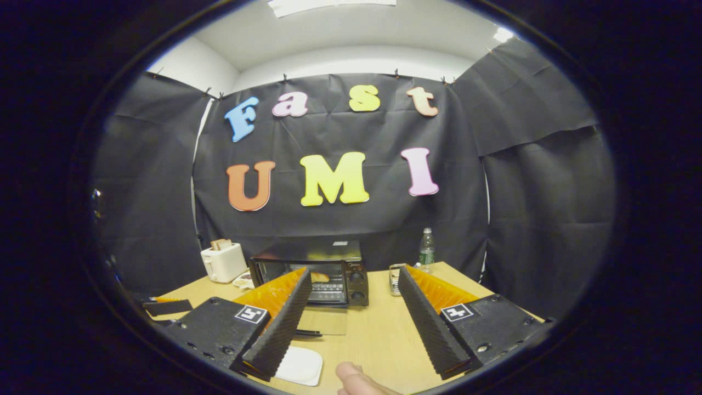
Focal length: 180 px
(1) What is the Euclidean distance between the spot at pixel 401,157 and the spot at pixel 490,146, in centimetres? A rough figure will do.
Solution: Roughly 57 centimetres.
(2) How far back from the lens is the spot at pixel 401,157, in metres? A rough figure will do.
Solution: Roughly 0.92 metres from the viewpoint.
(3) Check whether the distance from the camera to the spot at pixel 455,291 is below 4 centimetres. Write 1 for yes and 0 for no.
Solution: 0
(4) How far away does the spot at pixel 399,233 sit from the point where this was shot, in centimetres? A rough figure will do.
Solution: Roughly 88 centimetres from the viewpoint.
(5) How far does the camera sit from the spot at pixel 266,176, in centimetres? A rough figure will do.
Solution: 87 centimetres or so.
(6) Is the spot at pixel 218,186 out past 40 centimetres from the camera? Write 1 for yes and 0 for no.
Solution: 1
